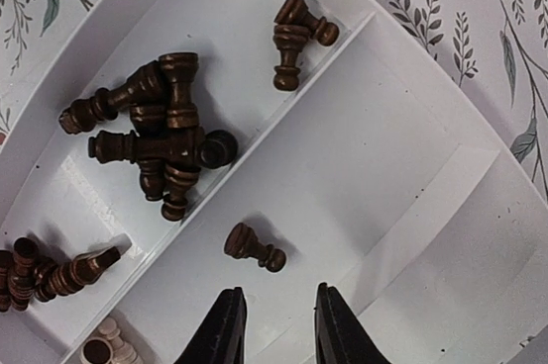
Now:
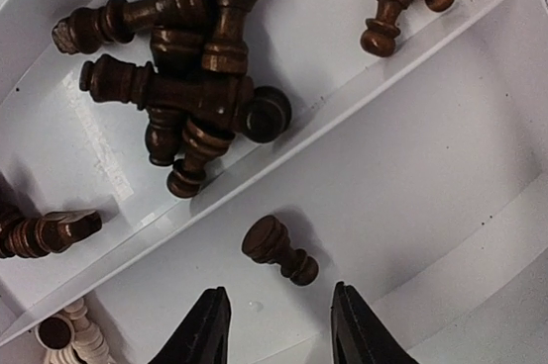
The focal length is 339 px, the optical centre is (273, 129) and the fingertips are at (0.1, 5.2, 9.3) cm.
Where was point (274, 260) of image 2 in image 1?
[247, 255]
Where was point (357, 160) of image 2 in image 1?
[294, 168]
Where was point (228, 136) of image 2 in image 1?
[195, 169]
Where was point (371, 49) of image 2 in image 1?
[281, 88]
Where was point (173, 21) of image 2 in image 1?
[142, 99]
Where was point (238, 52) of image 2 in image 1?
[190, 112]
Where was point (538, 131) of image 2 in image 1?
[440, 112]
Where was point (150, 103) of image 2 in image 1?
[138, 158]
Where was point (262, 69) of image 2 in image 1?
[210, 119]
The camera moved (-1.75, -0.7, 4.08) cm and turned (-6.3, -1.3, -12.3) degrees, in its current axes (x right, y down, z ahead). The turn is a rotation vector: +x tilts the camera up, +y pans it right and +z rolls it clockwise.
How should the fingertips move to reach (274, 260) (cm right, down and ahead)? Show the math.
Same point in image 1: (247, 255)
Lens distortion: small
With the camera's turn undone = (247, 255) rotated by (6.3, 1.3, 12.3) degrees = (234, 207)
Shift in y = 207 - 260 = -53 px
Pixels from centre = 207 - 129 = 78 px
Depth = (focal length · move down - pixels from centre · move ahead) / shift = (339 · (-0.7) - 78 · 4.08) / (-53) = (-237.3 - 318.24) / (-53) = -555.54 / (-53) = 10.5 cm
Right of the camera ≈ 0.0 cm
Down from the camera ≈ 4.3 cm
From the fingertips = (right, down, depth) - fingertips = (0.0, 4.3, 10.5) - (0.1, 5.2, 9.3) = (-0.1, -0.9, 1.2) cm
Between the fingers? maybe
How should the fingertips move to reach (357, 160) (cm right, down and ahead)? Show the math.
Same point in image 1: (294, 168)
Lens distortion: small
With the camera's turn undone = (294, 168) rotated by (6.3, 1.3, 12.3) degrees = (297, 135)
Shift in x = 297 - 357 = -60 px
Pixels from centre = 297 - 273 = 24 px
Depth = (focal length · move right - pixels from centre · move ahead) / shift = (339 · (-1.75) - 24 · 4.08) / (-60) = (-593.25 - 97.92) / (-60) = -691.17 / (-60) = 11.5 cm
Right of the camera = (x - centre x) · depth / focal length = (357 - 273) · 11.5 / 339 = 2.8 cm
Down from the camera = (y - centre y) · depth / focal length = (160 - 129) · 11.5 / 339 = 1.1 cm
From the fingertips = (right, down, depth) - fingertips = (2.8, 1.1, 11.5) - (0.1, 5.2, 9.3) = (2.7, -4.1, 2.2) cm
Between the fingers? no
